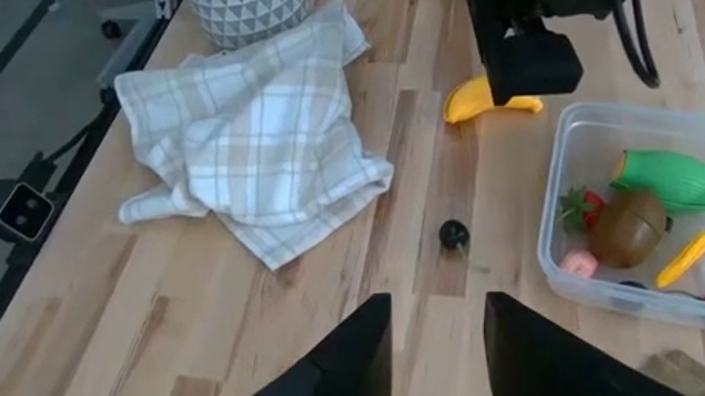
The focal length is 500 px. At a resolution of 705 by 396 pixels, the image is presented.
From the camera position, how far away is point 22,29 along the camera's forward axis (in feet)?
7.184

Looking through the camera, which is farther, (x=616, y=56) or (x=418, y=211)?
(x=616, y=56)

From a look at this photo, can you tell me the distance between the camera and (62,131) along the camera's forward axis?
181.3cm

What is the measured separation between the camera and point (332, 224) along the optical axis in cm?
44.7

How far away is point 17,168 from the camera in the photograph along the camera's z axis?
1.752 metres

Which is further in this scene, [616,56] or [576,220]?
[616,56]

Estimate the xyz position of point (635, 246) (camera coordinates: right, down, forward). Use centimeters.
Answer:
(21.0, 3.6, 35.0)

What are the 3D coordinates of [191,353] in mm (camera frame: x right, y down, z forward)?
(-130, 127, 410)

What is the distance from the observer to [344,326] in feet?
0.285

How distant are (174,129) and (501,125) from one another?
318 mm

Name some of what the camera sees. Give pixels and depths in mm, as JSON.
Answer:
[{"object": "tupperware", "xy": [671, 220], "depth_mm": 387}, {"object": "dark berry", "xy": [455, 234], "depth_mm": 413}]

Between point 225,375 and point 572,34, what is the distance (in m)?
0.491

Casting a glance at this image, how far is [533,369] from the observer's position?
0.072 meters

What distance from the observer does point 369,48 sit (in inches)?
22.85

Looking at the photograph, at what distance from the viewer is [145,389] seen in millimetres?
400

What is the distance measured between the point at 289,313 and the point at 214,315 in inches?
2.56

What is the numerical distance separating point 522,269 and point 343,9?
32.7cm

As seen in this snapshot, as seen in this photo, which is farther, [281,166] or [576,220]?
[281,166]
